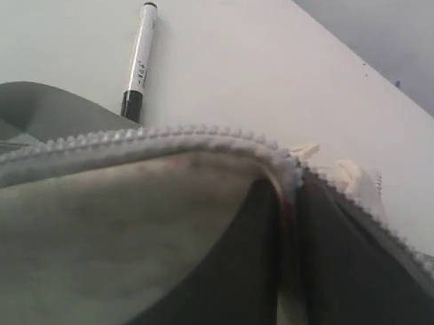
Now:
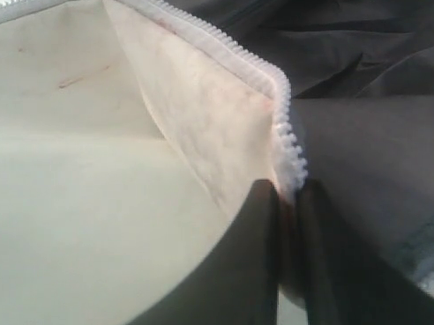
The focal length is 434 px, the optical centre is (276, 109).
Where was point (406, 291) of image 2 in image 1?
on the gripper
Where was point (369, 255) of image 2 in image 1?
on the gripper
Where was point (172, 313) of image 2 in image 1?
on the gripper
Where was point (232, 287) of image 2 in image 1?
on the gripper
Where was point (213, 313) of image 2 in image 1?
on the gripper
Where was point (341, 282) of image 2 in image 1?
on the gripper
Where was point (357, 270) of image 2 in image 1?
on the gripper
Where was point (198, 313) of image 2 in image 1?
on the gripper
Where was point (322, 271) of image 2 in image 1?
on the gripper
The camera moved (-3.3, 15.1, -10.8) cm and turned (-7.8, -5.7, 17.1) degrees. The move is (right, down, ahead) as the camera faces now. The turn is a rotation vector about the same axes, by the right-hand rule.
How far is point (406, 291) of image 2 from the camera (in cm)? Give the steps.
In image 1: it moves with the camera, so can't triangulate
Depth by eye ≈ 6.7 cm
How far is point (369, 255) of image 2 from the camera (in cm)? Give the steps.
In image 1: it moves with the camera, so can't triangulate
Depth by eye ≈ 8.0 cm
